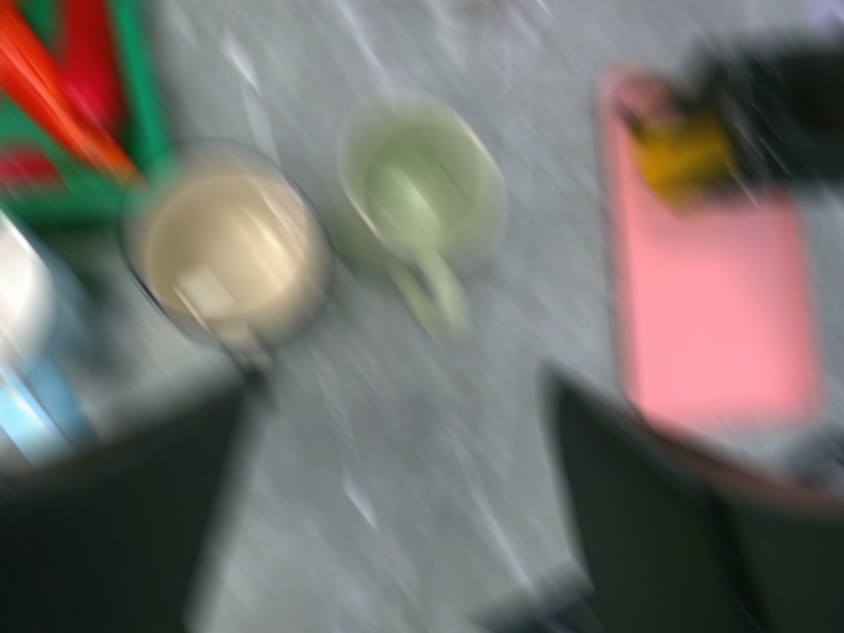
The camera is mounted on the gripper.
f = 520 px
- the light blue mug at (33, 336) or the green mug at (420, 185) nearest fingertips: The light blue mug.
